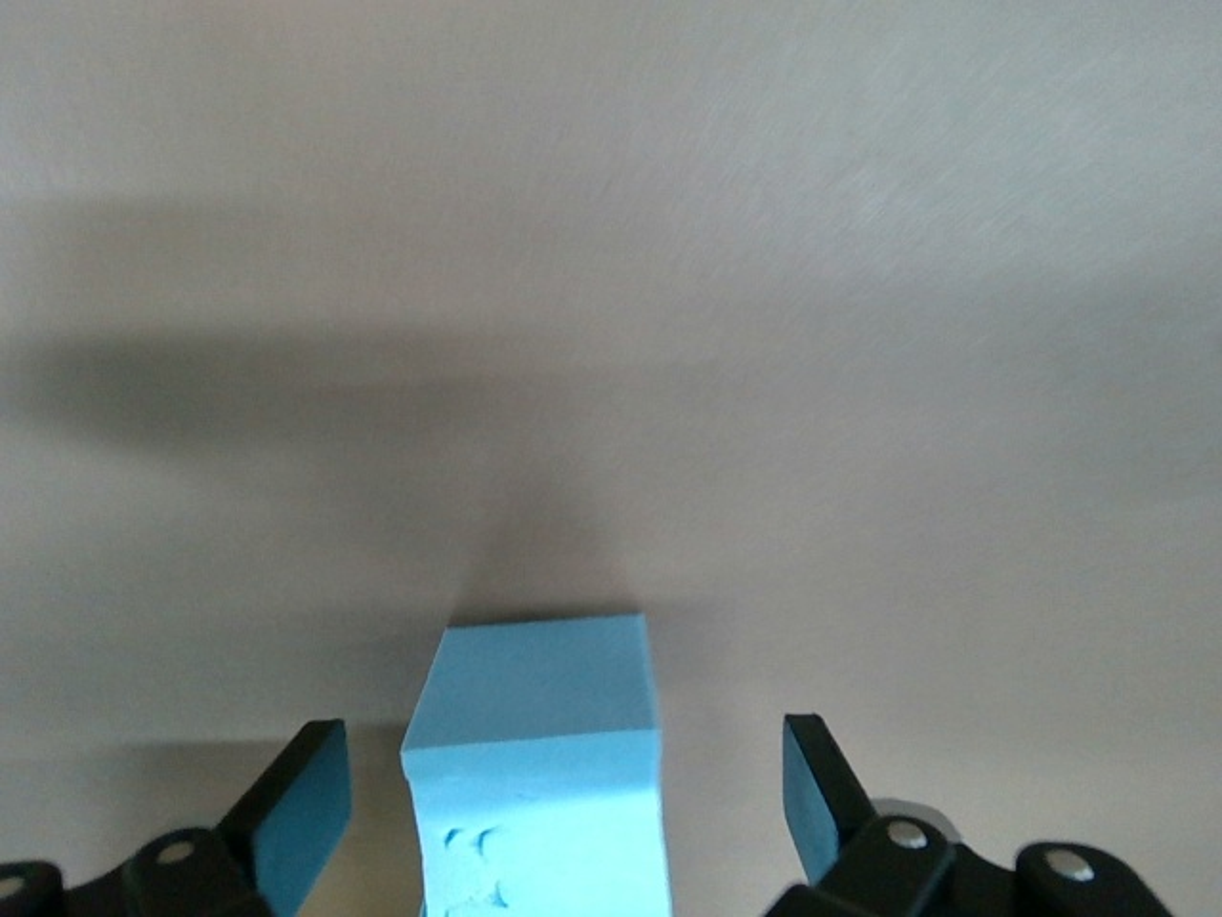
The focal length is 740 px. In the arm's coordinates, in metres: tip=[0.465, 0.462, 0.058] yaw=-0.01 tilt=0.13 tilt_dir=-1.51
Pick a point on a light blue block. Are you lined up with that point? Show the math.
Light blue block: at (531, 746)
Going straight down, the gripper lands at: (567, 730)
Error right in the picture: about -0.007 m
Error up in the picture: about 0.001 m
Picture right, in the arm's axes = (cos(yaw), sin(yaw)) = (cos(-0.01), sin(-0.01)) = (1.000, -0.010)
Picture up, in the arm's axes = (-sin(yaw), cos(yaw)) = (0.010, 1.000)
Move = error right * picture right + error up * picture up = -0.007 * (1.000, -0.010) + 0.001 * (0.010, 1.000) = (-0.007, 0.001) m
New position = tip + move = (0.465, 0.462) + (-0.007, 0.001) = (0.458, 0.463) m
Length of the move = sqrt((-0.007)^2 + 0.001^2) = 0.007 m
Lined up (within 0.02 m)? 0.007 < 0.02, so yes
